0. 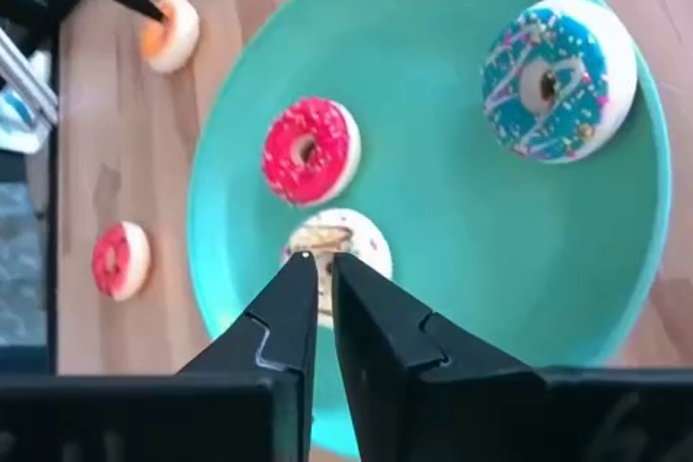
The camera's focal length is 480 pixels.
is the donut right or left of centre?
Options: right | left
right
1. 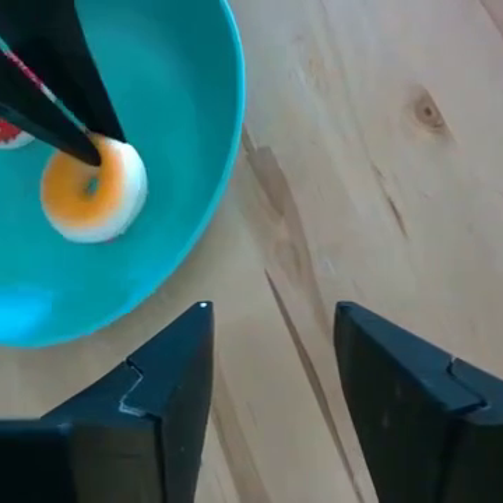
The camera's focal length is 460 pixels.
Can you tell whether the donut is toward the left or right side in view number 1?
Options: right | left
left
